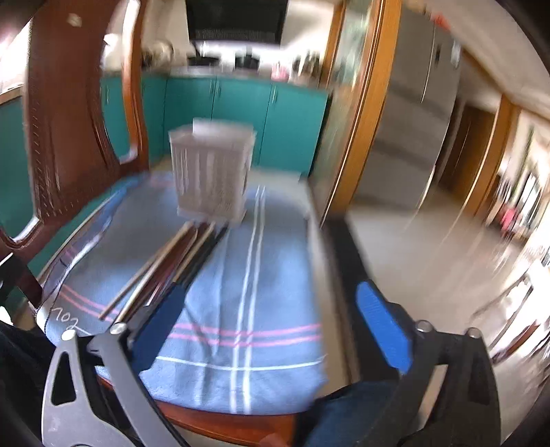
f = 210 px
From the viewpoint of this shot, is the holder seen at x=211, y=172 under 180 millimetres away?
no
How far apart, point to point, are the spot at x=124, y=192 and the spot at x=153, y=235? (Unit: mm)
approx. 152 millimetres
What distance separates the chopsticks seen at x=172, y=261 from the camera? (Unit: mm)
approx. 294 millimetres
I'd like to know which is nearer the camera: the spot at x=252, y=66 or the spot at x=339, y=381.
the spot at x=339, y=381
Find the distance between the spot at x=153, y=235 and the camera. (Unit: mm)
approx. 331 millimetres
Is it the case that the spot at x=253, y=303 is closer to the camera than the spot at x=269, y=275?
yes
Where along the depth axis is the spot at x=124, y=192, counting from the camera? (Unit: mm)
approx. 380 millimetres
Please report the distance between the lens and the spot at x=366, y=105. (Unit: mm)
approx. 855 millimetres
